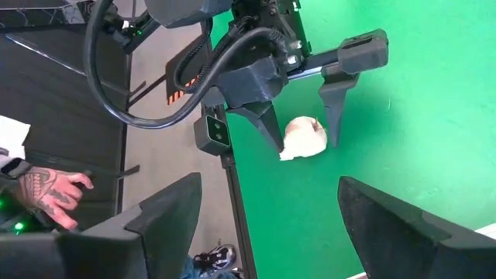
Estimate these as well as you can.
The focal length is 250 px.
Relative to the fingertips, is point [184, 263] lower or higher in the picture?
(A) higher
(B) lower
B
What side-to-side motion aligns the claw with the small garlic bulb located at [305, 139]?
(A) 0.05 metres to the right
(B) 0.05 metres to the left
A
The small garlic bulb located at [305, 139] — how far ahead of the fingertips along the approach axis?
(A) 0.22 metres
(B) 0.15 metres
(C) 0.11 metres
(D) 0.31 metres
B
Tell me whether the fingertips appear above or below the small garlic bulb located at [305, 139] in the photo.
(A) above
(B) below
B
